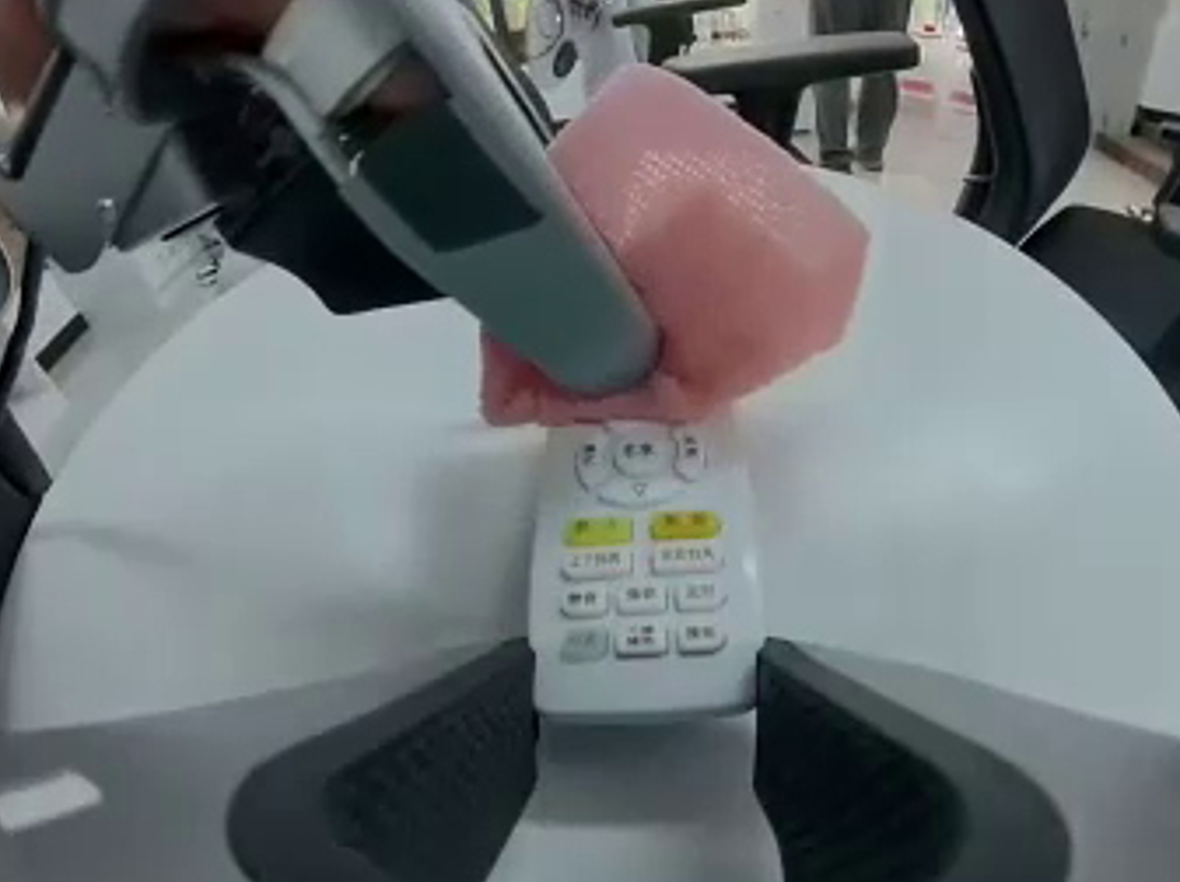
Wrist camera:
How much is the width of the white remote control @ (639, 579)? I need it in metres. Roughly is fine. 0.05 metres
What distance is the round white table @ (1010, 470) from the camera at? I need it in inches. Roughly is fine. 6 inches
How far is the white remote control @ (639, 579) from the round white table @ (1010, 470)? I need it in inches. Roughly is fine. 5 inches
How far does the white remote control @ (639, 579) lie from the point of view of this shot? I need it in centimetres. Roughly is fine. 10 centimetres
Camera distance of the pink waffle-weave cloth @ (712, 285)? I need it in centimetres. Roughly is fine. 11 centimetres
